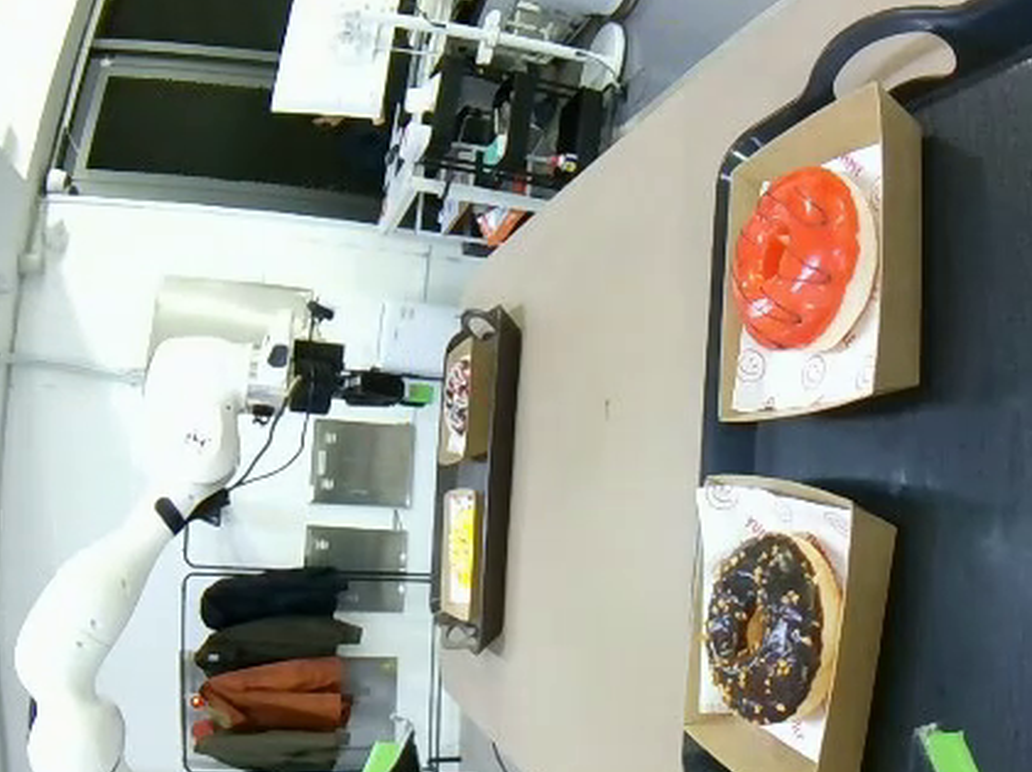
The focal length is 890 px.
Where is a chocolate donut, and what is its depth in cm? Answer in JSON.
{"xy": [773, 613], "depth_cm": 41.7}
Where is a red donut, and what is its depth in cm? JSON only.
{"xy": [805, 258], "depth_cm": 40.4}
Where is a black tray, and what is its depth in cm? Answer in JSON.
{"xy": [1006, 466], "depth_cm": 33.0}
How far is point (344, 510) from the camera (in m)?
4.288
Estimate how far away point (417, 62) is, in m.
3.328
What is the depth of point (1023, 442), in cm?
32.1
